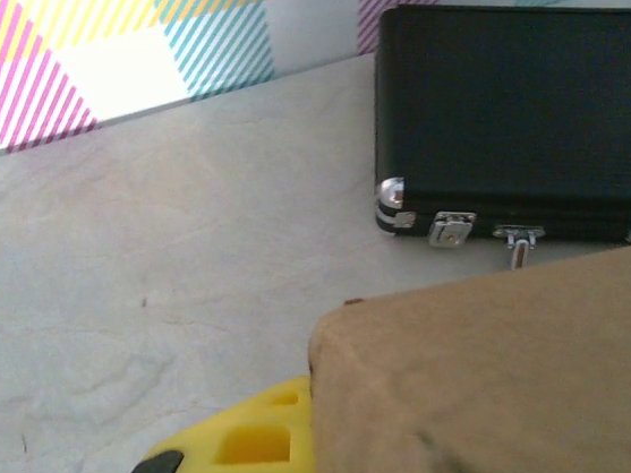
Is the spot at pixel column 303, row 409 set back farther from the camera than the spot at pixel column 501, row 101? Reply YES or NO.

NO

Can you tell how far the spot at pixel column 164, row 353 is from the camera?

31.4cm

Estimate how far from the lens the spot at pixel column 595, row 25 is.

35.8cm

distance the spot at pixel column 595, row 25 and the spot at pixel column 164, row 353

42.6cm

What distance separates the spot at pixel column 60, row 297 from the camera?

33.8cm

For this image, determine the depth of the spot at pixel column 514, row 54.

34.6cm

